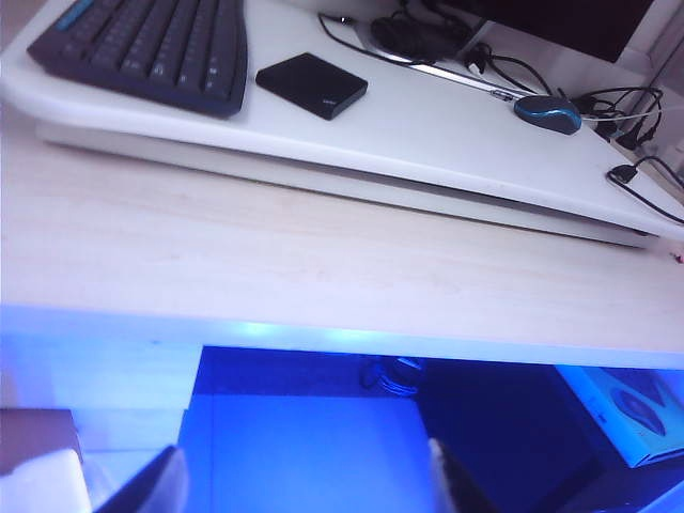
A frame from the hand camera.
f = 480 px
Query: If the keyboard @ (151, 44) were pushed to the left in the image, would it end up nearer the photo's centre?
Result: no
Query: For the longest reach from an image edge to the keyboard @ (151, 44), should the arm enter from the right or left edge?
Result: right
